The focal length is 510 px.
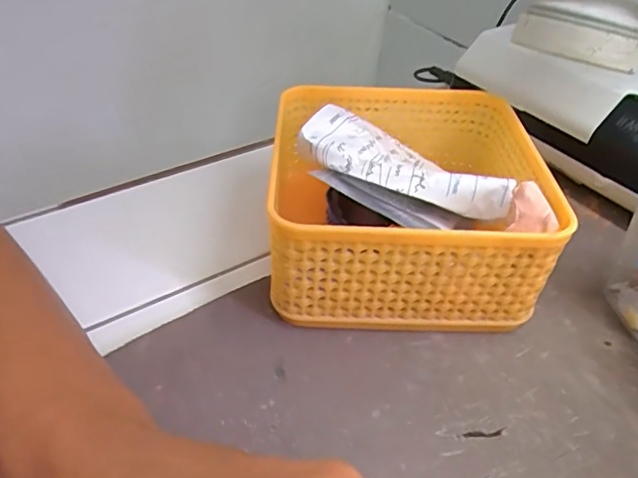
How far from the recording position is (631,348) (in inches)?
9.45

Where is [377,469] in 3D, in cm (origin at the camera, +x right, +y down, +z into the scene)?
(2.3, 8.9, 19.4)

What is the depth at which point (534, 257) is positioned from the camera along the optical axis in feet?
0.691

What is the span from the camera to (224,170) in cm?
36.0

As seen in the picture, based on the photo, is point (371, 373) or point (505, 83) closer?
point (371, 373)

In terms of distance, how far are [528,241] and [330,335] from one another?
0.098m

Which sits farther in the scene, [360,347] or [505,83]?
[505,83]

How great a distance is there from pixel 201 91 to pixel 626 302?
36.3 centimetres

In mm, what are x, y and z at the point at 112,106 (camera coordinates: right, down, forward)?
(-169, -109, 414)

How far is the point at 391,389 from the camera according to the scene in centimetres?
22.0

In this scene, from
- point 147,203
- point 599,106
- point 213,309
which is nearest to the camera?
point 213,309

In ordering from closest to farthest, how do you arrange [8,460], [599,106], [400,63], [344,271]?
[8,460] → [344,271] → [599,106] → [400,63]

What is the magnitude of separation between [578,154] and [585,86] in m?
0.041

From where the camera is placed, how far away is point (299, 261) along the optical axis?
0.700ft

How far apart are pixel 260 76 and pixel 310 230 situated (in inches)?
13.45

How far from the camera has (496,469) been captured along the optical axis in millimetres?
197

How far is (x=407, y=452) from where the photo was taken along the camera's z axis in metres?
0.200

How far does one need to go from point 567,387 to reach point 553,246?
68 millimetres

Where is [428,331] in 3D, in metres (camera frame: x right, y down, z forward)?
(0.052, 0.044, 0.243)

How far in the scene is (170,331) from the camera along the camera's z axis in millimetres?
240

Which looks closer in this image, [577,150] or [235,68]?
[577,150]

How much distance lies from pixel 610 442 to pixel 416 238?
0.116 m

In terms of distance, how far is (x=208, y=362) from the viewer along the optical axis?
22.9 cm
